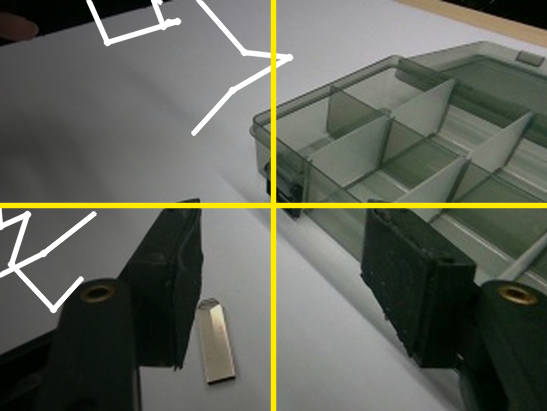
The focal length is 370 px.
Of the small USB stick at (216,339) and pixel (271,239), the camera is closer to the small USB stick at (216,339).
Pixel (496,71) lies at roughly 32.4 cm from the camera.
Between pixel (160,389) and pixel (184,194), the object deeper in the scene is pixel (184,194).
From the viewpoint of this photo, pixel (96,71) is 34.9 cm away.
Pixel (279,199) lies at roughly 22.1 cm from the camera.
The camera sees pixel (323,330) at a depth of 17.2 cm.
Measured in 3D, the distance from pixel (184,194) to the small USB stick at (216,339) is 9.9 cm.
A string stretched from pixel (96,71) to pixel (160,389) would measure 31.1 cm.
